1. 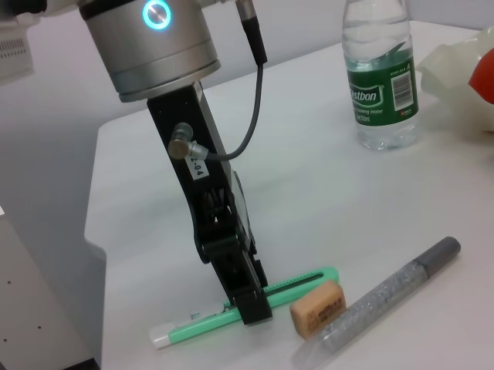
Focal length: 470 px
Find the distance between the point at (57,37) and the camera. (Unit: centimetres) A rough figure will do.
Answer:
77 centimetres
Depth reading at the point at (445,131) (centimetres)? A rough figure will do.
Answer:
46 centimetres
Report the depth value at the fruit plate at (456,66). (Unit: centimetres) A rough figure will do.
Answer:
50 centimetres
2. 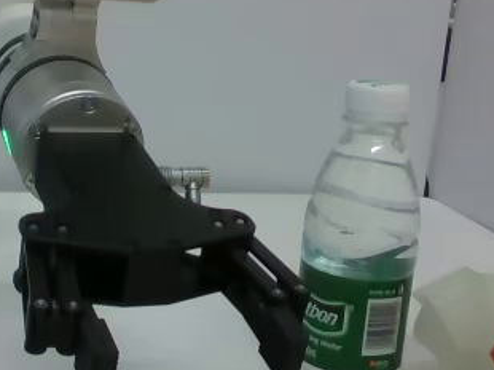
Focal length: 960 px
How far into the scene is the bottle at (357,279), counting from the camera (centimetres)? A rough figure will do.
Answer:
50 centimetres
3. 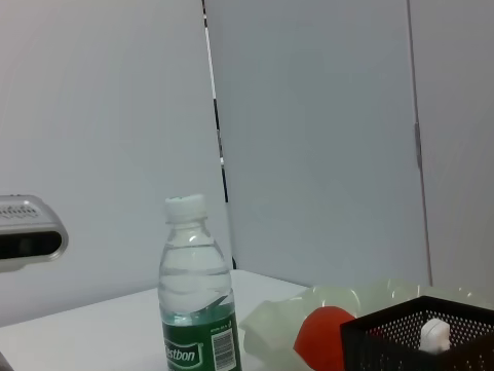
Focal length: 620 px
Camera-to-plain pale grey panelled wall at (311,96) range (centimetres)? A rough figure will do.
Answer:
80 centimetres
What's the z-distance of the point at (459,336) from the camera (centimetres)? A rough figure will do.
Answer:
37 centimetres
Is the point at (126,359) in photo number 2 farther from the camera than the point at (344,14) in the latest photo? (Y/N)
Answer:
N
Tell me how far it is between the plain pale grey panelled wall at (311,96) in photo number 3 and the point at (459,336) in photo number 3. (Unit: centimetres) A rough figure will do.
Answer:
47 centimetres
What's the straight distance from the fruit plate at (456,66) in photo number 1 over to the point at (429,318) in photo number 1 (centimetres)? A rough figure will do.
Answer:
32 centimetres
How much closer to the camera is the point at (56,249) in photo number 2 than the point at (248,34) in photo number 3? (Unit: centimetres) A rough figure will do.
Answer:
55 centimetres
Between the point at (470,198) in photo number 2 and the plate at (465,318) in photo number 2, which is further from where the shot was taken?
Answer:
the point at (470,198) in photo number 2
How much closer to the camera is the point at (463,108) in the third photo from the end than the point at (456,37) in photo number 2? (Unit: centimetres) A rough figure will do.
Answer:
57 centimetres
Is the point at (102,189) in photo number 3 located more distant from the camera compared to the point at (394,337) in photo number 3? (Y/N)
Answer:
Y
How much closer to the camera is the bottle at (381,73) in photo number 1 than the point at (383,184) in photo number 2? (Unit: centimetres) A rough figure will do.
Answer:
9 centimetres
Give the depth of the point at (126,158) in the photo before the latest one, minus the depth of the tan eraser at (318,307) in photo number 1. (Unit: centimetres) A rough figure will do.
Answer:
15 centimetres
